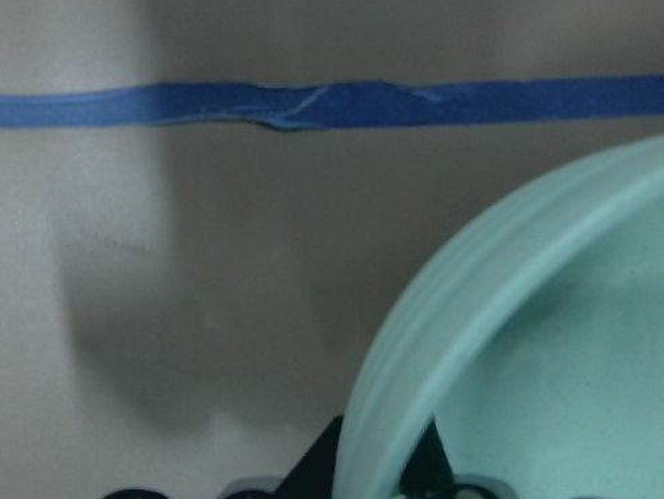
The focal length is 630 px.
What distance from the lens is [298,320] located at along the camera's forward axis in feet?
0.522

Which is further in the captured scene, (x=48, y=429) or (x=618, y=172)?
(x=48, y=429)

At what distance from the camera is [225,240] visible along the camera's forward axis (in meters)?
0.150

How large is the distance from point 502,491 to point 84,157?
128 mm

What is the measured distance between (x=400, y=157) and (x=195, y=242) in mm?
53

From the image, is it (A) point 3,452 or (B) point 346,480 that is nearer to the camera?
(B) point 346,480

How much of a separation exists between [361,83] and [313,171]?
2.3 cm

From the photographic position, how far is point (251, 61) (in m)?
0.140

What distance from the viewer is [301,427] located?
167mm

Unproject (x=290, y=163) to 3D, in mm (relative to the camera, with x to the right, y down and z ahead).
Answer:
(-10, -20, 148)

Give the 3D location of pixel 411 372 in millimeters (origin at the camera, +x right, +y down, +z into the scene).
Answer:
(16, 25, 128)

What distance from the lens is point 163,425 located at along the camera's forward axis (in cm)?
16.1

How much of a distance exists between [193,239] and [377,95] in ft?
0.181

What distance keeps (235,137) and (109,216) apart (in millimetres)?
34

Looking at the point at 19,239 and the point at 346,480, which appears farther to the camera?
the point at 19,239

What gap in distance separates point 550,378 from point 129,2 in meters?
0.132

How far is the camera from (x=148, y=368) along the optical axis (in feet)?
0.512

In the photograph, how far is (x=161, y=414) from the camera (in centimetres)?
16.0

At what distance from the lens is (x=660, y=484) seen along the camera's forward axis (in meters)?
0.163

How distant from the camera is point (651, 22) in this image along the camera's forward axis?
0.152 meters

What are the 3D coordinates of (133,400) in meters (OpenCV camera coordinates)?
(-0.049, 0.038, 0.158)
